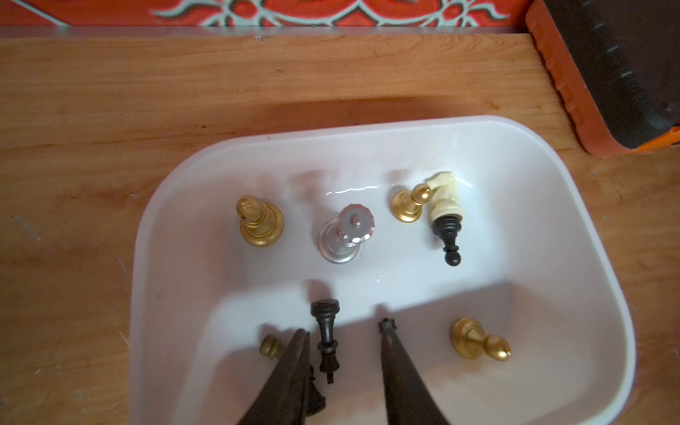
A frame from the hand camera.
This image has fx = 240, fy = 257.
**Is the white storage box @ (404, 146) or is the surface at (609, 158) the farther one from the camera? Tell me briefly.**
The surface at (609, 158) is further away.

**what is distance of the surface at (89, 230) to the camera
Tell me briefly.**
About 16.2cm.

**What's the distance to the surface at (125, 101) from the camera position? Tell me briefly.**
I'd say 19.0cm.

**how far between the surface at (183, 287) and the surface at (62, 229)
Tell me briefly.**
They're about 11.2cm apart.

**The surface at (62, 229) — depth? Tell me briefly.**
That's 15.9cm.

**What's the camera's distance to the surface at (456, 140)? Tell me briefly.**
It's 16.2cm away.

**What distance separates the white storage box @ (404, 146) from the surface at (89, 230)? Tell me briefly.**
Straight line: 21.9cm.

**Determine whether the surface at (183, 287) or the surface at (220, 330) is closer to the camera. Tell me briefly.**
The surface at (183, 287).

